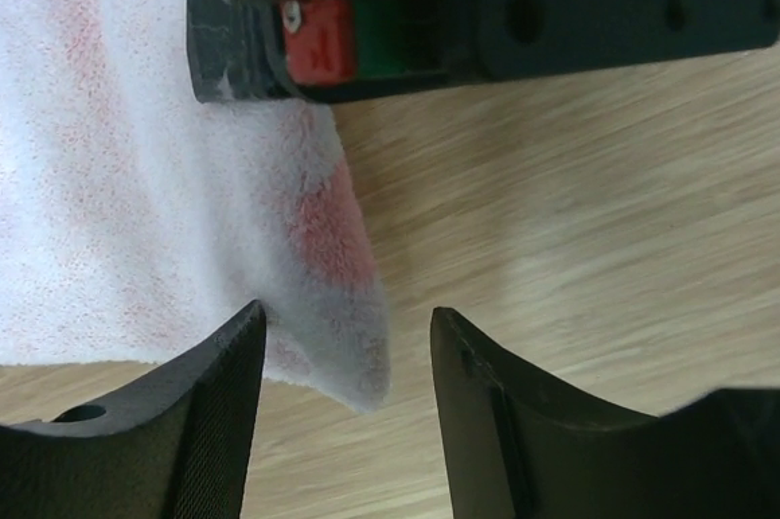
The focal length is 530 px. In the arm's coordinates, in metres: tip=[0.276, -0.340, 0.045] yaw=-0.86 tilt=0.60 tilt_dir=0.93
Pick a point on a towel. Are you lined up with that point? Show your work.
Towel: pixel (113, 211)
Where the gripper would land if lowered straight down: (359, 301)
Error right in the picture ≈ -0.080 m
Error up in the picture ≈ 0.025 m
Picture right, in the arm's axes = (cos(yaw), sin(yaw)) = (cos(-0.86), sin(-0.86)) = (0.652, -0.758)
Picture up, in the arm's axes = (-sin(yaw), cos(yaw)) = (0.758, 0.652)
Move = error right × picture right + error up × picture up = -0.080 × (0.652, -0.758) + 0.025 × (0.758, 0.652) = (-0.033, 0.077) m
Target = tip + move = (0.276, -0.340) + (-0.033, 0.077) = (0.243, -0.263) m
Length of the move = √((-0.033)² + 0.077²) = 0.084 m
Lined up (within 0.02 m)? 0.084 ≥ 0.02, so no
